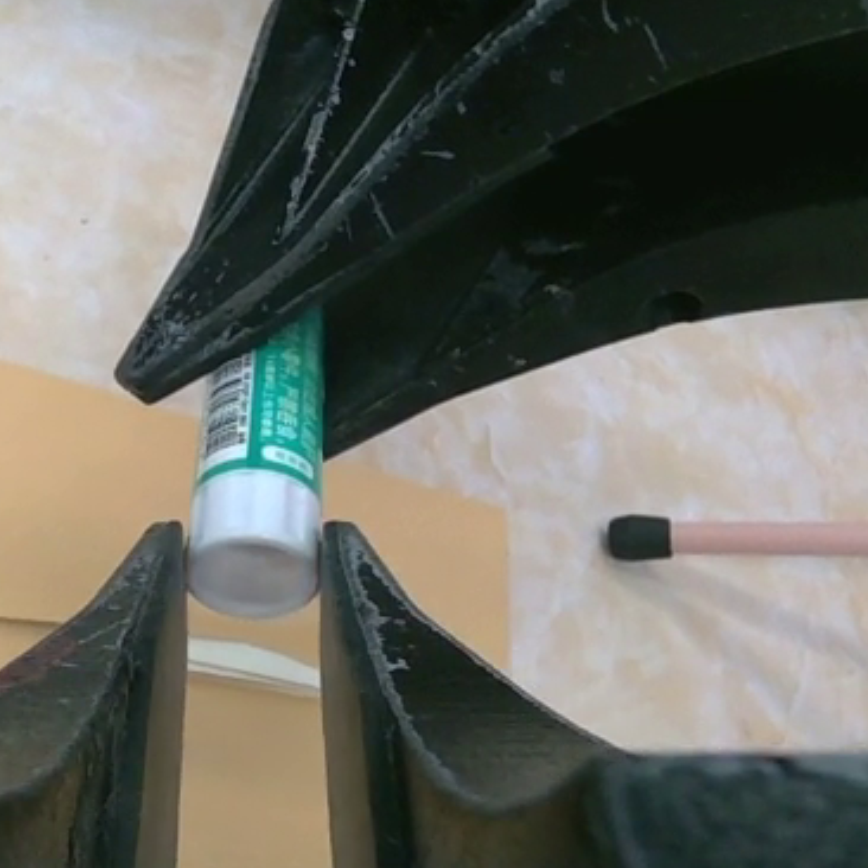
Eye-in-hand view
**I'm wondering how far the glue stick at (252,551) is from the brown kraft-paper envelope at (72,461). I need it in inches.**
9in

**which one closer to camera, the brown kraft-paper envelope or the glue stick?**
the glue stick

